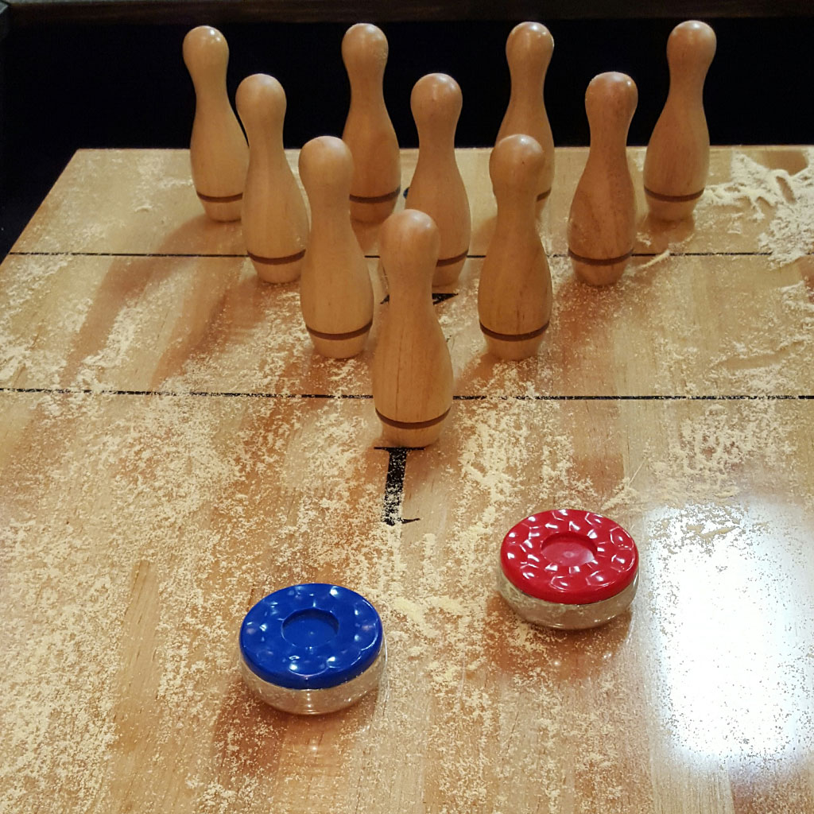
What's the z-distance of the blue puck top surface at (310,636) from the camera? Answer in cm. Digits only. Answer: 62.3
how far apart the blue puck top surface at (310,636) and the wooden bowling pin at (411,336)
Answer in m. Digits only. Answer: 0.157
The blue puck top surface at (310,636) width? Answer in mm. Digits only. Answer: 57
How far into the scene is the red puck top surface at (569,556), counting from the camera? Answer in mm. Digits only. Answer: 648
